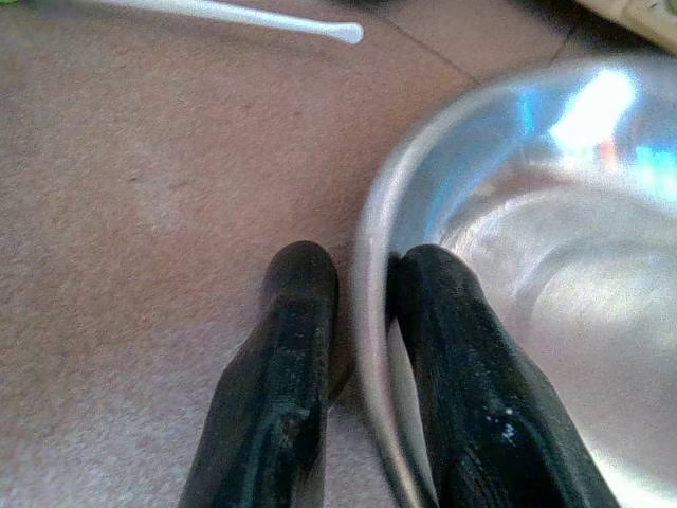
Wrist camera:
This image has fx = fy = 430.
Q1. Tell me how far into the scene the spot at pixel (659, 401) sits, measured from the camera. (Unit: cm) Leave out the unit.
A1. 10.7

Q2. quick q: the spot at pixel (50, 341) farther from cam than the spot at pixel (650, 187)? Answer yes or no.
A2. No

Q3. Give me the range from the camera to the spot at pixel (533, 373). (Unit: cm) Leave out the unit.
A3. 6.3

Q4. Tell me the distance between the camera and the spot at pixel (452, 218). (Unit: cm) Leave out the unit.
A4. 12.8

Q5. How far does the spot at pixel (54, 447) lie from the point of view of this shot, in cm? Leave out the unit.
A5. 8.3

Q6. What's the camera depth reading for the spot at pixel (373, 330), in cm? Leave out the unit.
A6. 8.6

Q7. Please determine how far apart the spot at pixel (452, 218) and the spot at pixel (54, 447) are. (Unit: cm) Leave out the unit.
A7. 11.2

